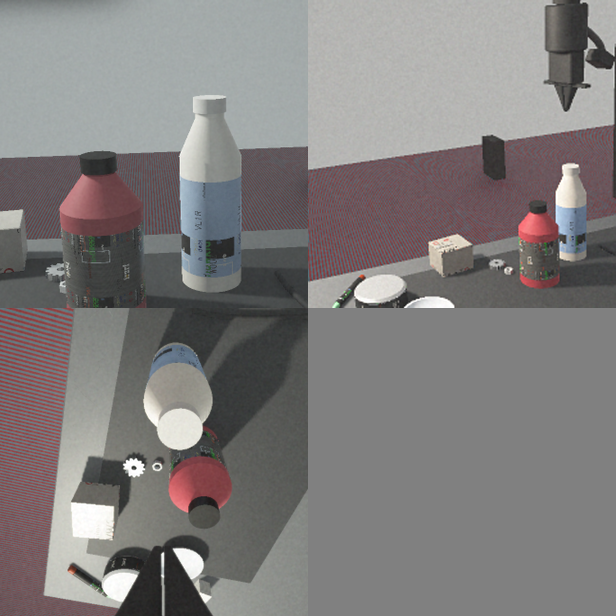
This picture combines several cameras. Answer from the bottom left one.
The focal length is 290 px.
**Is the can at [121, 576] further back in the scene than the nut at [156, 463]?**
yes

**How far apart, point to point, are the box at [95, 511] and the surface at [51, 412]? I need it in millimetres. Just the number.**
1076

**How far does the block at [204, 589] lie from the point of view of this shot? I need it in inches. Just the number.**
20.7

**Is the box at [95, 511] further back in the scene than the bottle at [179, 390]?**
yes

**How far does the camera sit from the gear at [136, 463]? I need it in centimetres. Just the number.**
40.5

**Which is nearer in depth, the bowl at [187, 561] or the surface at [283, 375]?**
surface at [283, 375]

